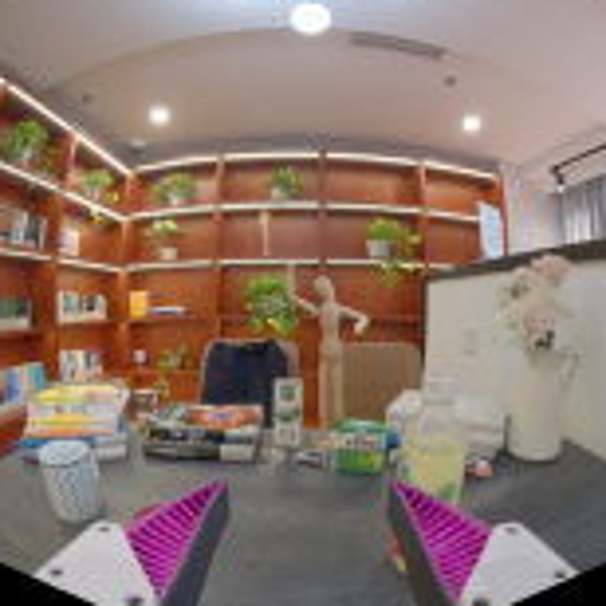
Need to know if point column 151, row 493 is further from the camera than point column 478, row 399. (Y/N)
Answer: N.
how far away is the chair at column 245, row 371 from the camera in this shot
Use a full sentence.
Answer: From the lens, the chair at column 245, row 371 is about 1226 millimeters away.
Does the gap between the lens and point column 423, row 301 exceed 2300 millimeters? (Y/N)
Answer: N.
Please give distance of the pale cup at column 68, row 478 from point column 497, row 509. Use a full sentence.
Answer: Between the pale cup at column 68, row 478 and point column 497, row 509, the distance is 582 millimeters.
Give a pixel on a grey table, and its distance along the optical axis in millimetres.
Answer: column 297, row 580, 264 millimeters
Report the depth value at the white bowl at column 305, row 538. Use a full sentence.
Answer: I'd need a view that shows the white bowl, and this one doesn't.
